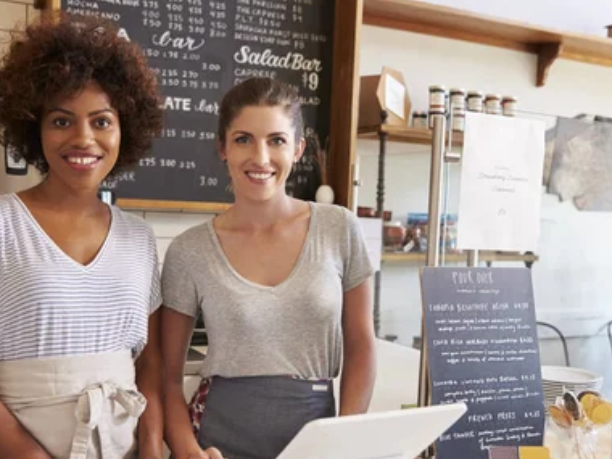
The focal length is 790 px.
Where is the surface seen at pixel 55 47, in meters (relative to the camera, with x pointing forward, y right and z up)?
(1.43, -0.45, 0.32)

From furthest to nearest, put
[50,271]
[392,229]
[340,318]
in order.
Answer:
[392,229] → [340,318] → [50,271]

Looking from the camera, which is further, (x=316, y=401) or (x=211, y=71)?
(x=211, y=71)

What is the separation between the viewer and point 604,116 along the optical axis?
14.4 feet

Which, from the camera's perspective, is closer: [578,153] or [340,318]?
[340,318]

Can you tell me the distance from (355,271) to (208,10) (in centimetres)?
176

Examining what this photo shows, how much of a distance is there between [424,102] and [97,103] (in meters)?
2.61

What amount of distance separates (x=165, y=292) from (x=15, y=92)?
0.45 meters

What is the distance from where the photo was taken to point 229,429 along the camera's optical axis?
1.51 m

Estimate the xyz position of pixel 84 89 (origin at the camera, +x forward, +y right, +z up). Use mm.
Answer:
(1409, -389, 246)

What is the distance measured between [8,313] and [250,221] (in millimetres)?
487

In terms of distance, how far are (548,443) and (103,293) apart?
0.93 metres

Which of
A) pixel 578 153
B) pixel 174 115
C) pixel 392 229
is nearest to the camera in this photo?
pixel 578 153

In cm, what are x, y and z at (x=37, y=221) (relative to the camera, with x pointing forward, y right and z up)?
(137, -46, 1)

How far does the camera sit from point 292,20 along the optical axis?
3.17 m

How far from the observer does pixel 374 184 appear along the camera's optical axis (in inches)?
145

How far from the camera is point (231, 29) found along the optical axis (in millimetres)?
3065

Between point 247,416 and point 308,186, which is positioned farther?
point 308,186

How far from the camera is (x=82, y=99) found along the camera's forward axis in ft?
4.61

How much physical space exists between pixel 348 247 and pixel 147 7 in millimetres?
1696

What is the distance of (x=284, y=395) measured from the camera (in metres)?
1.49

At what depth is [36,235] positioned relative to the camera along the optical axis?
4.40ft

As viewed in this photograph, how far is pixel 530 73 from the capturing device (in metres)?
4.14
